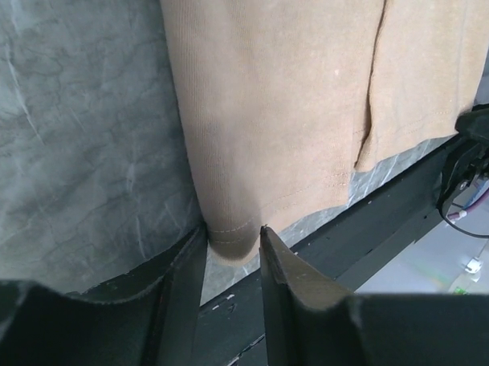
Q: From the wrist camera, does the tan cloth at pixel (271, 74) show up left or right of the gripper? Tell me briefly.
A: Pretty sure it's right.
